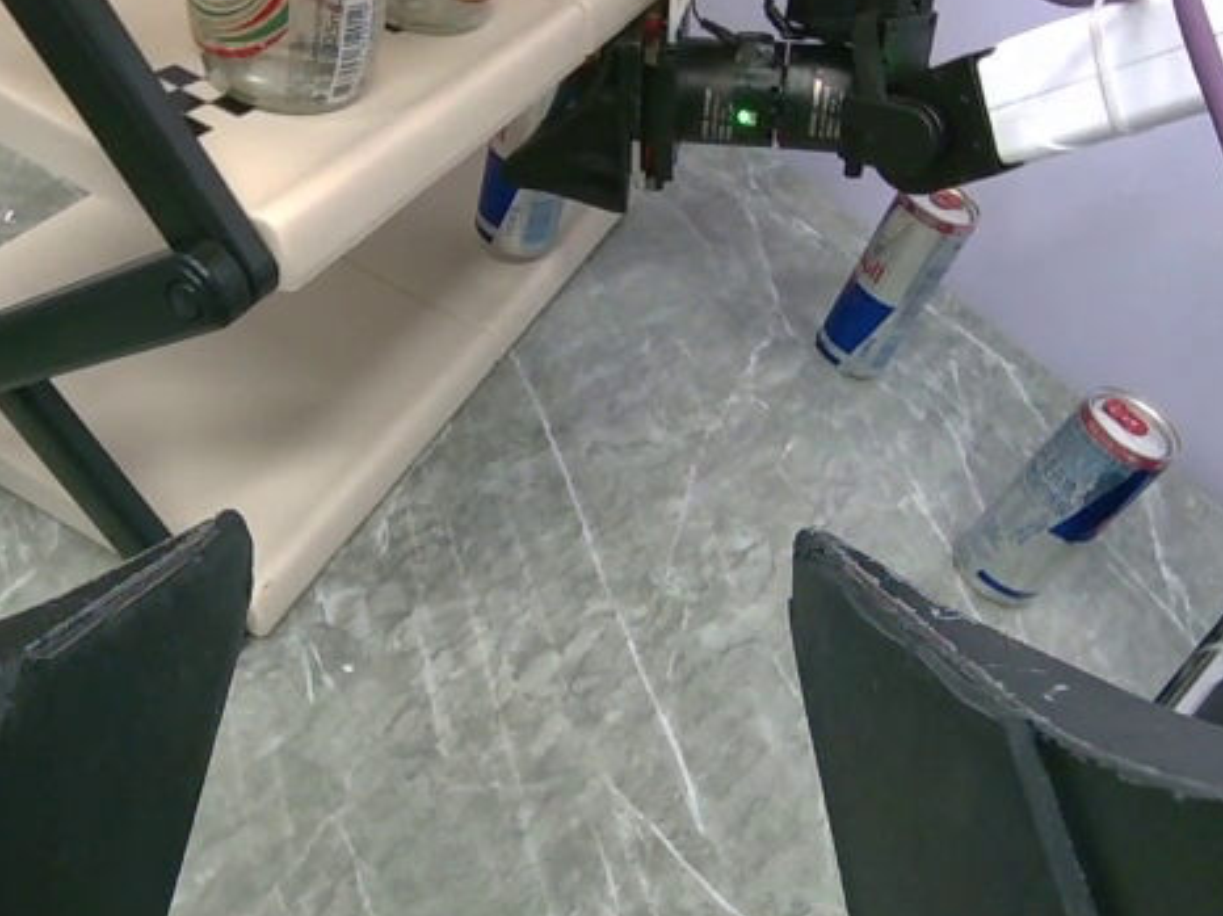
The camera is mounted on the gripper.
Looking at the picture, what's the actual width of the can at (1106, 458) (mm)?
Approximately 49 mm.
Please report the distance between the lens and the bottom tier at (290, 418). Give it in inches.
Maybe 21 in.
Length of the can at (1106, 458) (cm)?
Around 14 cm long.
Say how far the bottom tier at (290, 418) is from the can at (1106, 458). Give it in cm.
roughly 41 cm
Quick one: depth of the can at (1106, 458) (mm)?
I'd say 515 mm.
